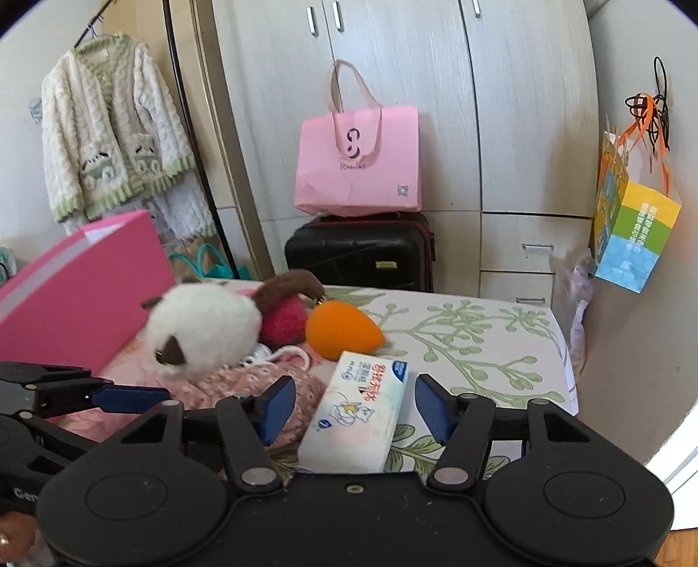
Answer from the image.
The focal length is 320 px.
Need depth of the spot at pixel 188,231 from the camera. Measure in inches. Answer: Seen from the camera, the spot at pixel 188,231 lies at a depth of 45.6 inches.
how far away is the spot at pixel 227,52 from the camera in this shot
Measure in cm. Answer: In this image, the depth of the spot at pixel 227,52 is roughly 69.6 centimetres.
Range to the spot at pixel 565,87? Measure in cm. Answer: In camera coordinates, the spot at pixel 565,87 has a depth of 53.8 centimetres.
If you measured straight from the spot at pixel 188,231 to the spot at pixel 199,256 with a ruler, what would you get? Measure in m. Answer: Taking depth into account, the spot at pixel 188,231 and the spot at pixel 199,256 are 0.135 metres apart.
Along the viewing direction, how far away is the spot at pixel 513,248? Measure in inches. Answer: From the viewpoint of this photo, the spot at pixel 513,248 is 33.7 inches away.
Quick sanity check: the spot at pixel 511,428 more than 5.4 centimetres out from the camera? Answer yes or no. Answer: yes
